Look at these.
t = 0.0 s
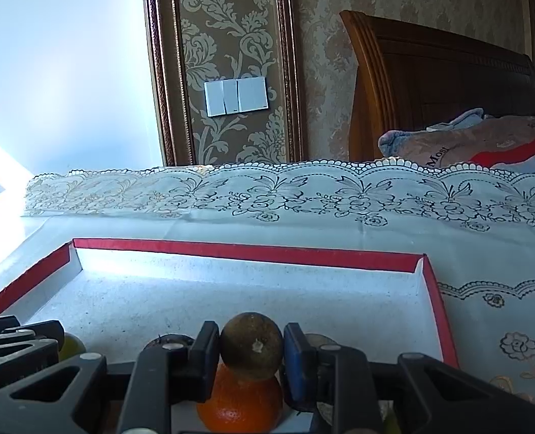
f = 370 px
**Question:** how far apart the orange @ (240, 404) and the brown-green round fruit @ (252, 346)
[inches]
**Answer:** 2.0 inches.

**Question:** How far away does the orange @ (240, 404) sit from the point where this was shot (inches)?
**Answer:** 6.2 inches.

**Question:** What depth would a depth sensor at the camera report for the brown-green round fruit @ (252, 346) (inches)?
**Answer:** 5.1 inches.

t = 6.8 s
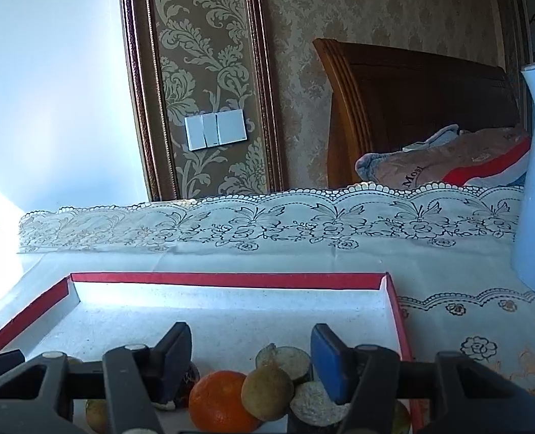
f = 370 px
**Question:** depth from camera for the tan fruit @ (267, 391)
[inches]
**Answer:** 7.0 inches.

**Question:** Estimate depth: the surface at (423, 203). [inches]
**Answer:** 21.6 inches.

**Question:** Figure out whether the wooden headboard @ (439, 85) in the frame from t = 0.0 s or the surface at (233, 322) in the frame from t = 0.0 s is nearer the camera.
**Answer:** The surface at (233, 322) in the frame from t = 0.0 s.

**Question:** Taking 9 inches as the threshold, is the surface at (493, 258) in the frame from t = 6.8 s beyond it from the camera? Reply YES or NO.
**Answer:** YES.

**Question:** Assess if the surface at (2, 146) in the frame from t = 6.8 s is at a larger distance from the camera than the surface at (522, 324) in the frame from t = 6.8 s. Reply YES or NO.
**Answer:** YES.

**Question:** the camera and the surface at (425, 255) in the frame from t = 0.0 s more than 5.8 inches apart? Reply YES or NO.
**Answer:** YES.

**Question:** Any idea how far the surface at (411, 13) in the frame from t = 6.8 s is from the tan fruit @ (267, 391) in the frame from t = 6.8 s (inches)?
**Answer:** 70.7 inches.

